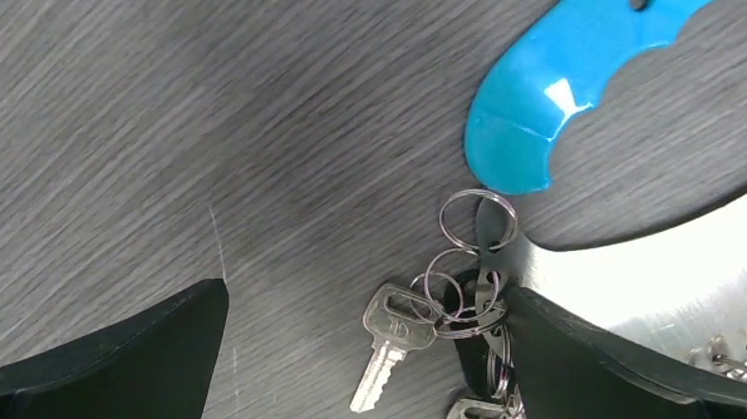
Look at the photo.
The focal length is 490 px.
Should a gripper that must stay clear of the silver key at (398,333) avoid moving left from the light-blue grip at (551,75), as seen by the camera? Answer: Yes
If paper is unrolled rightward across the image from beyond both, which of the light-blue grip at (551,75) or the silver key at (398,333) vanishes under it second? Answer: The light-blue grip
A graduated filter darkens the photo progressively toward its top edge. Which of the light-blue grip at (551,75) or the silver key at (398,333) gets darkened more? Answer: The light-blue grip
